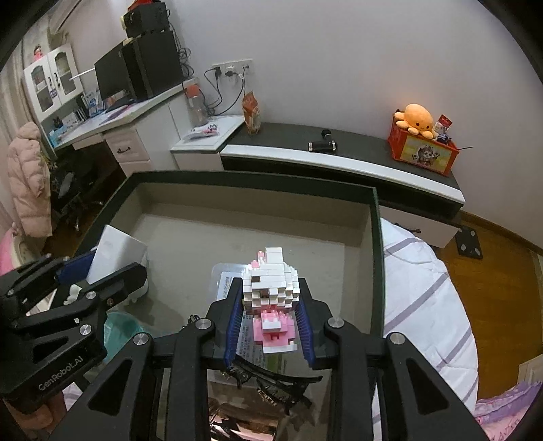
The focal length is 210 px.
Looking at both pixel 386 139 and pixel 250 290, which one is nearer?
pixel 250 290

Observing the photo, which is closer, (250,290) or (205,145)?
(250,290)

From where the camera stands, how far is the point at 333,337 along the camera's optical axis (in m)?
0.070

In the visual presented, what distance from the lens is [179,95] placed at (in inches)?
34.68

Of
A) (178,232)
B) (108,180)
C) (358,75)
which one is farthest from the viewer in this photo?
(108,180)

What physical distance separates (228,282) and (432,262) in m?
0.206

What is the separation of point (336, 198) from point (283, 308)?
12.2cm

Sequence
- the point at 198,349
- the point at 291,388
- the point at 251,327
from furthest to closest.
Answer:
1. the point at 251,327
2. the point at 291,388
3. the point at 198,349

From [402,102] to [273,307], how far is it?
3.698 ft

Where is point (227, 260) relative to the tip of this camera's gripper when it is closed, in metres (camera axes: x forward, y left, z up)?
(0.066, 0.039, 0.010)

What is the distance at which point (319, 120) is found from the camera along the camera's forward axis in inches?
38.21

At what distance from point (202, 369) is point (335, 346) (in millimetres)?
49

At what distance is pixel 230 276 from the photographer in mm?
147

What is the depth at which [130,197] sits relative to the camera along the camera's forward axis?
0.730 ft

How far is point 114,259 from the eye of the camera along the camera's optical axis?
4.69 inches

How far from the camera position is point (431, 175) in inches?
28.05

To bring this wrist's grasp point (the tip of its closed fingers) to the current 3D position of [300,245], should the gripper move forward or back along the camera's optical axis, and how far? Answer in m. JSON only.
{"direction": "forward", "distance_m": 0.069}

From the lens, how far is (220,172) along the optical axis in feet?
0.639

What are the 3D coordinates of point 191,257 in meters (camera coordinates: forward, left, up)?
(0.201, 0.077, -0.026)

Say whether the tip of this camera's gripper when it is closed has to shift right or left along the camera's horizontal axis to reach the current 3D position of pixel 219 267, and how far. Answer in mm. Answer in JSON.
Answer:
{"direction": "left", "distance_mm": 37}

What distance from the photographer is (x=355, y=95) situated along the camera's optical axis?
79.5cm

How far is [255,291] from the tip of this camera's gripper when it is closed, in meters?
0.037

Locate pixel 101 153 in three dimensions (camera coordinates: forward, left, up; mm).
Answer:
(1597, 1770, 843)

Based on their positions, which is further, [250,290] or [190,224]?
[190,224]

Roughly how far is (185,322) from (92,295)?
9.4cm

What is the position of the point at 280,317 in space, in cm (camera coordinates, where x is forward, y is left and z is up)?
(9.1, -0.6, -3.9)

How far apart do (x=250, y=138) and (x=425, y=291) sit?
3.250 feet
